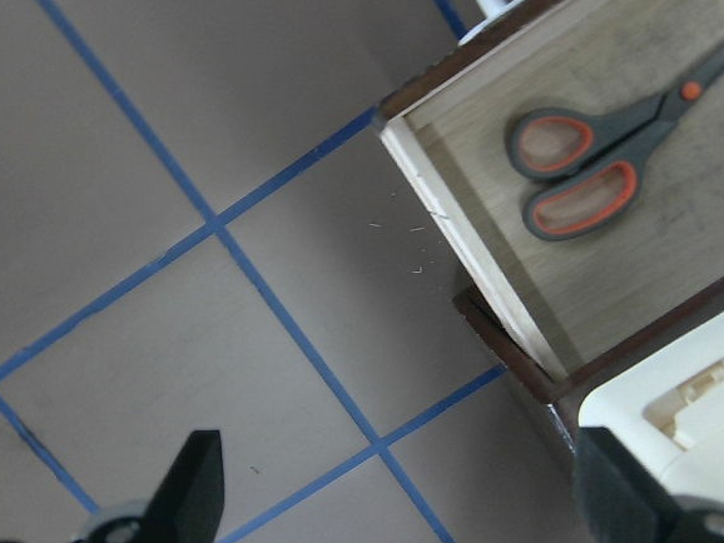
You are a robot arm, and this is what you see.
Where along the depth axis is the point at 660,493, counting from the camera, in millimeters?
116 millimeters
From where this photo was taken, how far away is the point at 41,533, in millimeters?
494 millimeters
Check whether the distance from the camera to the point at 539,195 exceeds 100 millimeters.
yes
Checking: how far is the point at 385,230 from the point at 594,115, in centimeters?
18.5 centimeters
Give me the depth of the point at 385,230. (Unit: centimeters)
47.1 centimeters
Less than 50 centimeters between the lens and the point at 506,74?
yes
